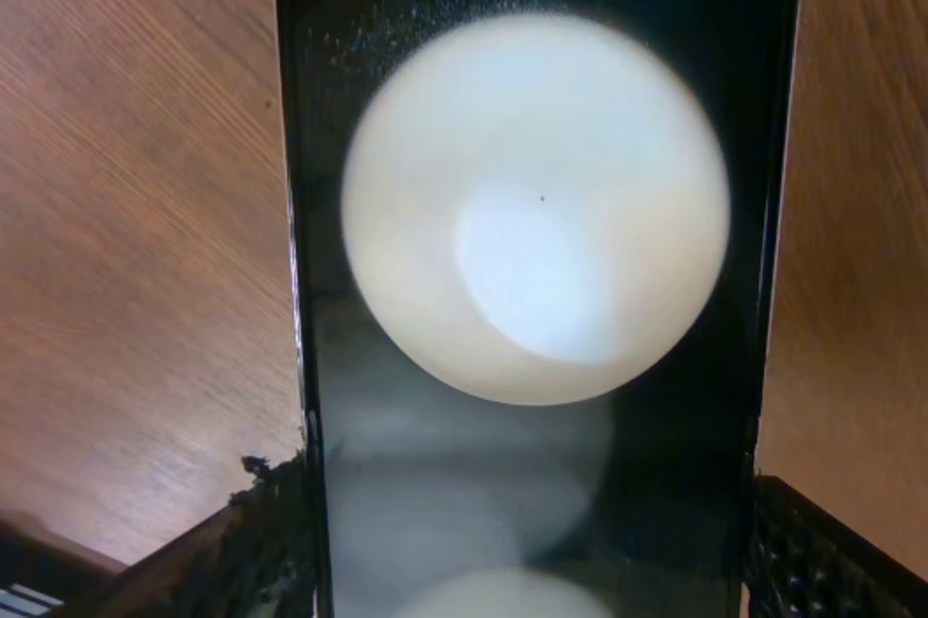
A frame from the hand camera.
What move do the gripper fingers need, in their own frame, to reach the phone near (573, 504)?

Right 0.6 centimetres, then up 0.5 centimetres, then back 0.4 centimetres

